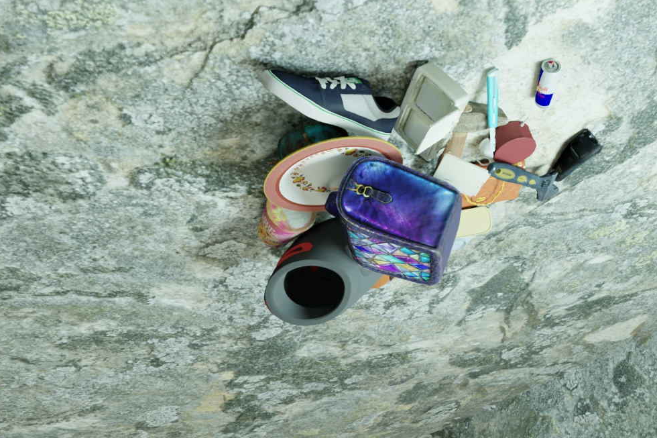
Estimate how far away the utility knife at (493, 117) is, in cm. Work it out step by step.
Opposite edges: (492, 68), (492, 157)
Real span across the view: about 15.2 cm
Apparent span = 157 - 68 = 89 px
Focal length: about 620 px
Distance from the camera = focal length * real span / apparent span = 620 * 15.2 / 89 = 105.9 cm
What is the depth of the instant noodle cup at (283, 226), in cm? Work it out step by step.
Opposite edges: (263, 210), (314, 223)
Real span across the view: about 9.9 cm
Apparent span = sqrt((314 - 263)^2 + (223 - 210)^2) = 53 px
Distance from the camera = focal length * real span / apparent span = 620 * 9.9 / 53 = 115.8 cm
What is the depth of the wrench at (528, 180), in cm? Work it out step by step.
Opposite edges: (491, 175), (558, 188)
Real span across the view: about 13.7 cm
Apparent span = sqrt((558 - 491)^2 + (188 - 175)^2) = 68 px
Distance from the camera = focal length * real span / apparent span = 620 * 13.7 / 68 = 124.9 cm
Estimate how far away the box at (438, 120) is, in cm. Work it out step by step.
Opposite edges: (408, 86), (489, 176)
Real span across the view: about 18.7 cm
Apparent span = sqrt((489 - 408)^2 + (176 - 86)^2) = 121 px
Distance from the camera = focal length * real span / apparent span = 620 * 18.7 / 121 = 95.8 cm
